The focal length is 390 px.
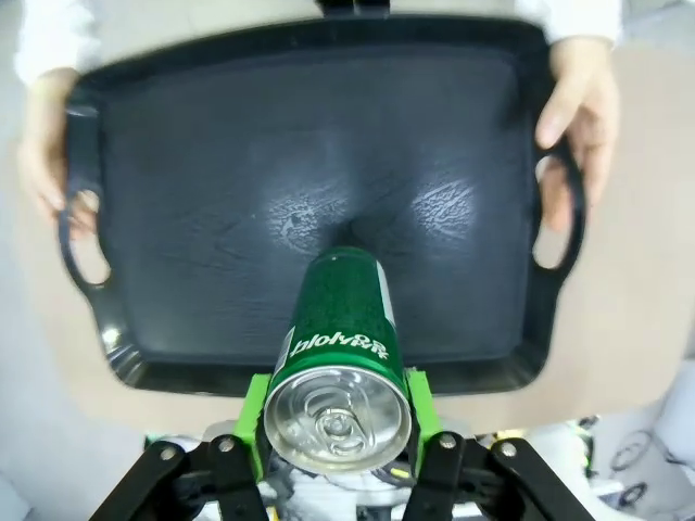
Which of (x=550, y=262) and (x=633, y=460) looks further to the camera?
(x=633, y=460)

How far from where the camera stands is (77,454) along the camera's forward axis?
2.080 m

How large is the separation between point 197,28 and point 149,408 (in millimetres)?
634

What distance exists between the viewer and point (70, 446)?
6.780 ft

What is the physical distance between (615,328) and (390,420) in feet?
1.849

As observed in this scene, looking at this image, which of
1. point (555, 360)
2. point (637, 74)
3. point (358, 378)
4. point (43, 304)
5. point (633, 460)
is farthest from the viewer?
point (633, 460)

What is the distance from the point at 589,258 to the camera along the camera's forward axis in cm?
47.9

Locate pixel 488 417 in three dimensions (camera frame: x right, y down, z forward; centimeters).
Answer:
(22.4, 23.4, 57.5)

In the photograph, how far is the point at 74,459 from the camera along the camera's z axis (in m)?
2.112

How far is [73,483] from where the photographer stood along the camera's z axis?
2.245 meters

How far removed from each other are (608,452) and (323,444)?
243.8 centimetres

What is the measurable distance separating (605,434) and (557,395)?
1.719m

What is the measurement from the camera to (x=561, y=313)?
508 mm

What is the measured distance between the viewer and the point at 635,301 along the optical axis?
49.2 centimetres

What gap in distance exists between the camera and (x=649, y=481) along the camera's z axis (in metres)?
1.846

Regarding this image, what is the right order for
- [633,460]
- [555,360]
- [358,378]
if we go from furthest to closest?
[633,460] → [555,360] → [358,378]

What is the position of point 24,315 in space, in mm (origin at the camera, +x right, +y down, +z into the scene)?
(-1883, 258, 1732)

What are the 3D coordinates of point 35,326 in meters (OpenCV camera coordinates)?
(-1.798, 0.318, 1.744)

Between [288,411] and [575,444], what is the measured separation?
2.757ft

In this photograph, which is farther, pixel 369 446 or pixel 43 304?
pixel 43 304

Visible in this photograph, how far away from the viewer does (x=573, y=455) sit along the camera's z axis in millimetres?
663

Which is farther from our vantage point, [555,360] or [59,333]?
[59,333]

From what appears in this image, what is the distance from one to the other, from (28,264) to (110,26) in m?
0.447
